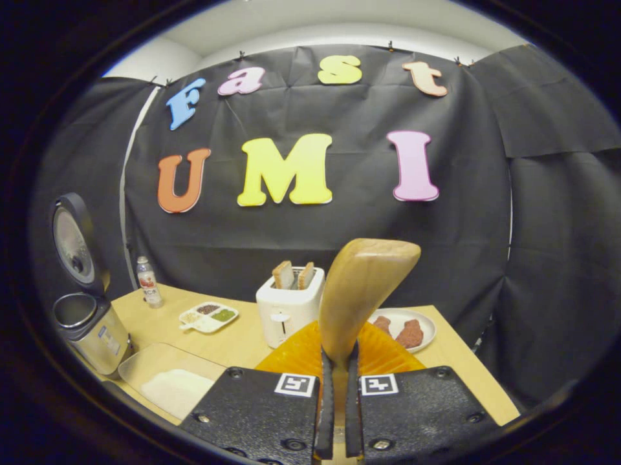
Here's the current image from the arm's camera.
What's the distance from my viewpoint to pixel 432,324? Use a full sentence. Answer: The distance between the lens and pixel 432,324 is 0.409m.
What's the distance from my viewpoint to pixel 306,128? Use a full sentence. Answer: The distance between the lens and pixel 306,128 is 0.715m.
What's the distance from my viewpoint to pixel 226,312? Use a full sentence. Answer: The distance between the lens and pixel 226,312 is 0.568m.
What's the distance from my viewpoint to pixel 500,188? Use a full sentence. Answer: The distance between the lens and pixel 500,188 is 0.551m.
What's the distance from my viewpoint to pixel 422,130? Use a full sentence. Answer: The distance between the lens and pixel 422,130 is 0.613m.
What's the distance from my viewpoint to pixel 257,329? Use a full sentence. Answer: The distance between the lens and pixel 257,329 is 0.500m.
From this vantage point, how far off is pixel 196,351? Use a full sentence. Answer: In this image, the depth of pixel 196,351 is roughly 0.365m.
